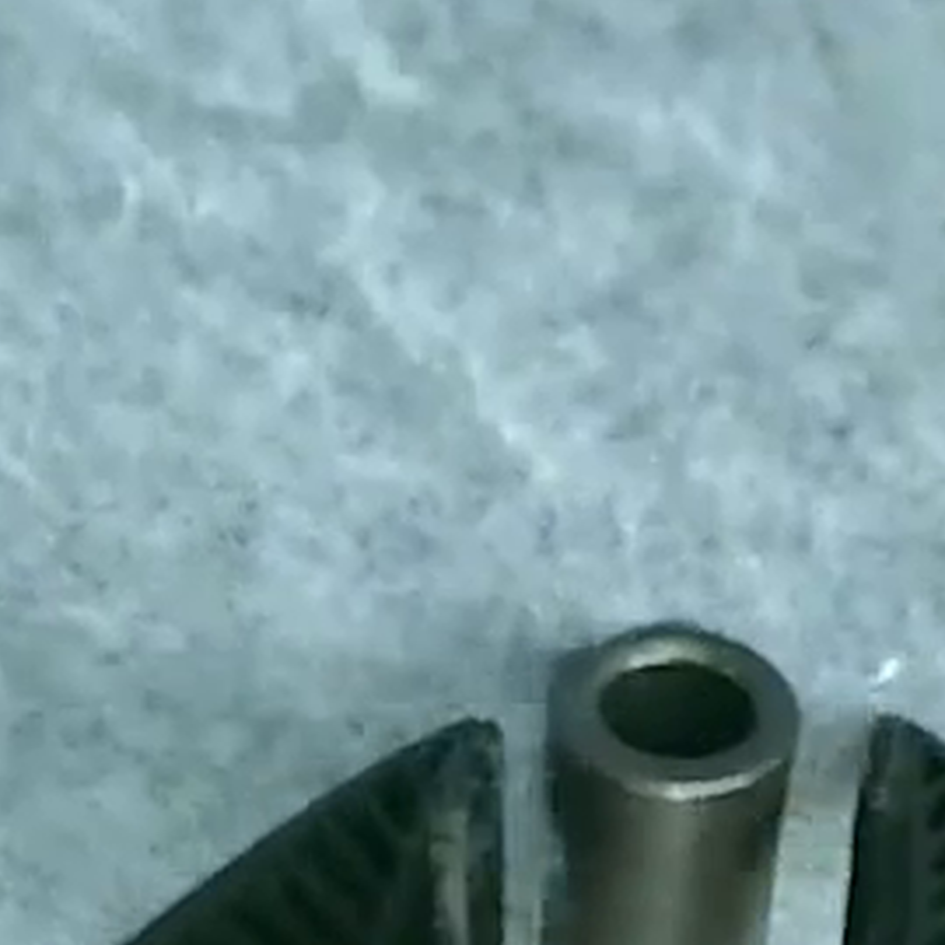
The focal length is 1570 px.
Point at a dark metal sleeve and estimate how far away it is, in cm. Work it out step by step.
Location: (666, 939)
Opposite edges: (550, 859), (774, 869)
Apparent span = sqrt((774 - 550)**2 + (869 - 859)**2) = 224 px
Real span ~ 1.6 cm
Distance from the camera = focal length * real span / apparent span = 1570 * 1.6 / 224 = 11.2 cm
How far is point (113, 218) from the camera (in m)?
0.10
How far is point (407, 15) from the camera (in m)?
0.09
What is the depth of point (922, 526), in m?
0.11
